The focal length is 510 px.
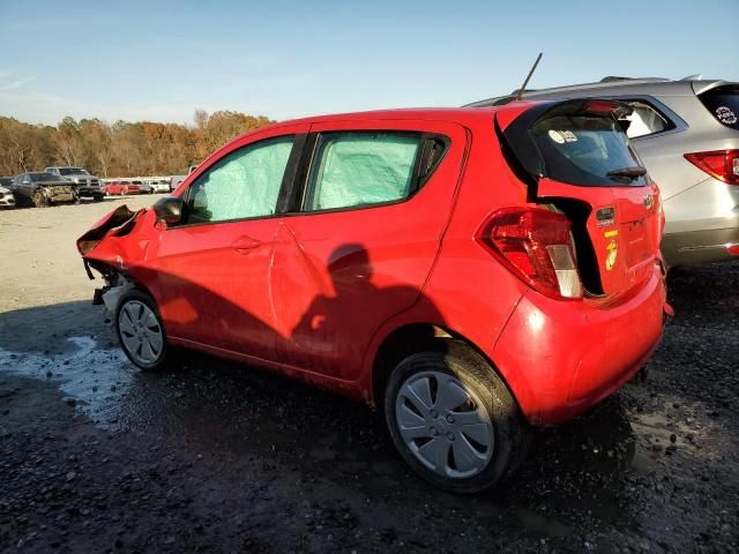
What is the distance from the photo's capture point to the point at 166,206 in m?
3.35

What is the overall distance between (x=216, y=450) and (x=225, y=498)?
18.1 inches

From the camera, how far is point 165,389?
3656mm

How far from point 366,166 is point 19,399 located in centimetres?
296

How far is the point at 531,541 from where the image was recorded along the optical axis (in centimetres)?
204

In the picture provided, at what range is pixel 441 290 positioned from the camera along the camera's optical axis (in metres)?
2.18

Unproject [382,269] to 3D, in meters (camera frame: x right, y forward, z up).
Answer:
(0.06, 2.36, 0.03)

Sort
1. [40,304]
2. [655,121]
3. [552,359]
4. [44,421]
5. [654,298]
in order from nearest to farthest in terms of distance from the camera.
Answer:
[552,359] → [654,298] → [44,421] → [655,121] → [40,304]

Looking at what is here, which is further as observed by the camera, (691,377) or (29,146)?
(29,146)

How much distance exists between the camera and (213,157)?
3.40 meters

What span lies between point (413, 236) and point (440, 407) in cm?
78

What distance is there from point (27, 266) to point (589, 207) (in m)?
9.42

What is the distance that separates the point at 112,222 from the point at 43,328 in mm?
1711

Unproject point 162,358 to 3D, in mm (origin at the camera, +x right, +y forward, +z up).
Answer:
(-1544, 3818, -606)

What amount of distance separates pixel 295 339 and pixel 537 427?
133 centimetres

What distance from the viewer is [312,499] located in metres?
2.36

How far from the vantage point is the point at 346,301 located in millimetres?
2520

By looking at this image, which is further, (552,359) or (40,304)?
(40,304)

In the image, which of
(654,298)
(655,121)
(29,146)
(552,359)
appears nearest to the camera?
(552,359)

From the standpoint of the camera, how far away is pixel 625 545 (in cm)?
200

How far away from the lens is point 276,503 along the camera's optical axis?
233 centimetres

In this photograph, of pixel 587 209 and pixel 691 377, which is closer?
pixel 587 209

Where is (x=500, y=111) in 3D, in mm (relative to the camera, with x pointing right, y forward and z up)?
(593, 2318, 749)
